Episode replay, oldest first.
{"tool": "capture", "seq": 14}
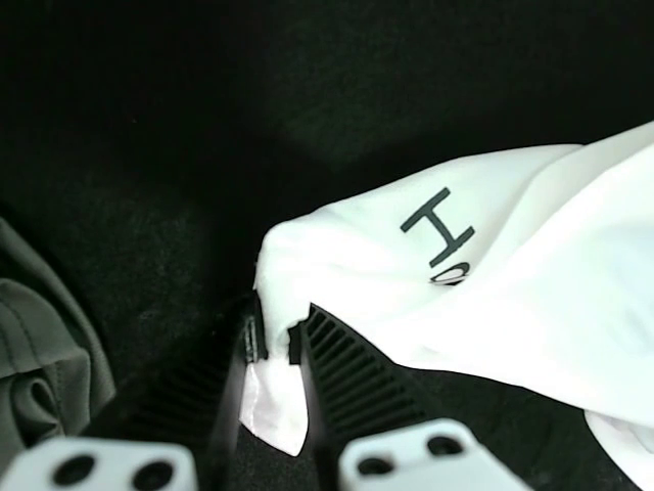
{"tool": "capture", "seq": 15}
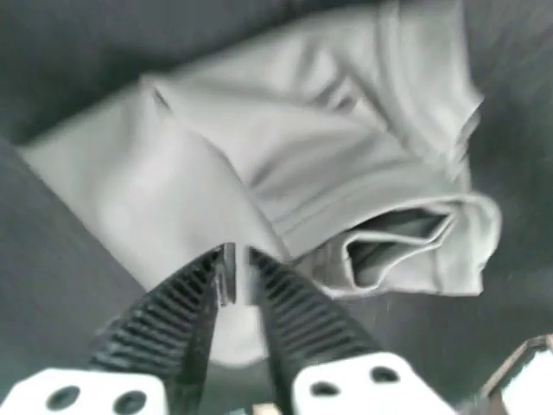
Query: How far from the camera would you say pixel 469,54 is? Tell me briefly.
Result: 15.8 centimeters, roughly.
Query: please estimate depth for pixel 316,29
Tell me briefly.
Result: It's roughly 15.4 centimeters from the lens.
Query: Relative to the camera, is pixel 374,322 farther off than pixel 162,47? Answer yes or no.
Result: yes
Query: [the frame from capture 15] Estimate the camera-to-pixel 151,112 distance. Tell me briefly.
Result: Roughly 16.2 centimeters from the viewpoint.
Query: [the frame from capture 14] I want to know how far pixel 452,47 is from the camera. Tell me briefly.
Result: Approximately 16.5 centimeters.
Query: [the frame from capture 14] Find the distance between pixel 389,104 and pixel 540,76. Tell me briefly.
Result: About 5.5 centimeters.
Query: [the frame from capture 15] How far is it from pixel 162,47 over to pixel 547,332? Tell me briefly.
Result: Straight line: 25.2 centimeters.
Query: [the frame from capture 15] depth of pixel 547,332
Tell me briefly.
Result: Somewhere near 22.4 centimeters.
